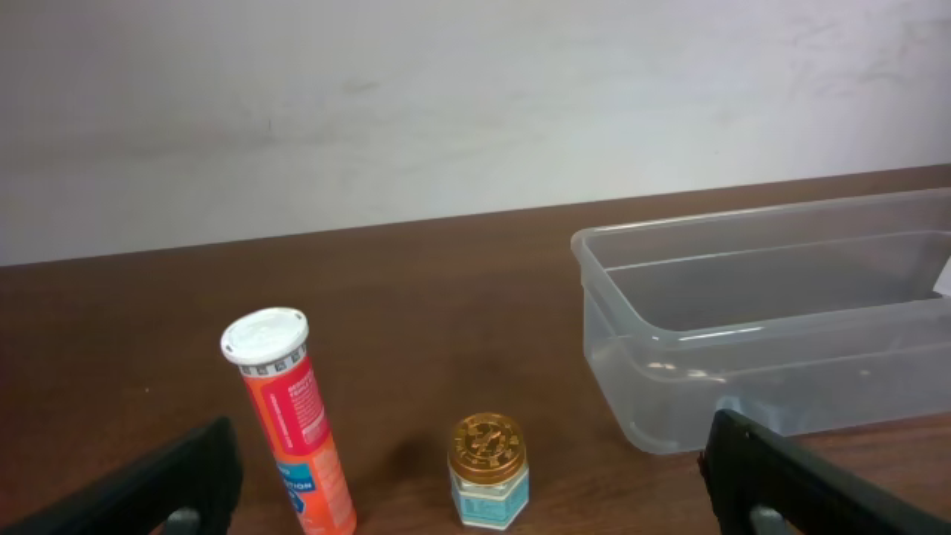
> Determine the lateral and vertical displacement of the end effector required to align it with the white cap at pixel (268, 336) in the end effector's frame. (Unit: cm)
left by 8.4 cm, down by 3.9 cm
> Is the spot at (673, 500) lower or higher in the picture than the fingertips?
lower
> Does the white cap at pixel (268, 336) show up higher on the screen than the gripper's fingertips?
yes
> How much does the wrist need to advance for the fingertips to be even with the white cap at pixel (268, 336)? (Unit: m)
0.093 m
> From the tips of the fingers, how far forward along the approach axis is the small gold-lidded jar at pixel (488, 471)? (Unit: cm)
9.6 cm
